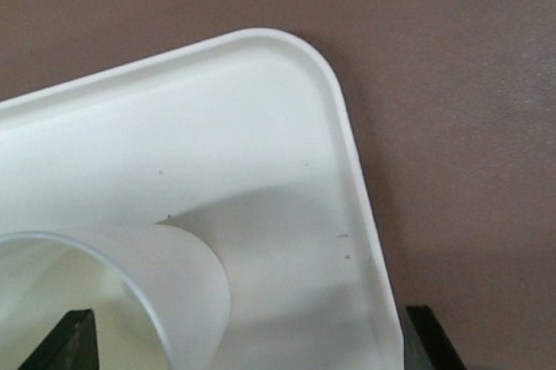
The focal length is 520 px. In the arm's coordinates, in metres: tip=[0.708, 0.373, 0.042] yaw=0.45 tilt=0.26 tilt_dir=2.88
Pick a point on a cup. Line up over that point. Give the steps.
Cup: at (151, 283)
Where the gripper would land: (277, 285)
Error right in the picture ≈ -0.021 m
Error up in the picture ≈ 0.017 m
Picture right, in the arm's axes = (cos(yaw), sin(yaw)) = (cos(0.45), sin(0.45)) = (0.900, 0.435)
Picture up, in the arm's axes = (-sin(yaw), cos(yaw)) = (-0.435, 0.900)
Move = error right · picture right + error up · picture up = -0.021 · (0.900, 0.435) + 0.017 · (-0.435, 0.900) = (-0.026, 0.006) m
Goal = tip + move = (0.708, 0.373) + (-0.026, 0.006) = (0.682, 0.379) m
Length of the move = √((-0.026)² + 0.006²) = 0.027 m
Lined up before the move (within 0.02 m)? 0.027 ≥ 0.02, so no
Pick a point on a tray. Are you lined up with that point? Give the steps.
Tray: at (220, 137)
Where the gripper would land: (277, 285)
Error right in the picture ≈ -0.023 m
Error up in the picture ≈ 0.058 m
Picture right, in the arm's axes = (cos(yaw), sin(yaw)) = (cos(0.45), sin(0.45)) = (0.900, 0.435)
Picture up, in the arm's axes = (-sin(yaw), cos(yaw)) = (-0.435, 0.900)
Move = error right · picture right + error up · picture up = -0.023 · (0.900, 0.435) + 0.058 · (-0.435, 0.900) = (-0.046, 0.042) m
Goal = tip + move = (0.708, 0.373) + (-0.046, 0.042) = (0.662, 0.415) m
Length of the move = √((-0.046)² + 0.042²) = 0.062 m
Lined up (within 0.02 m)? 0.062 ≥ 0.02, so no
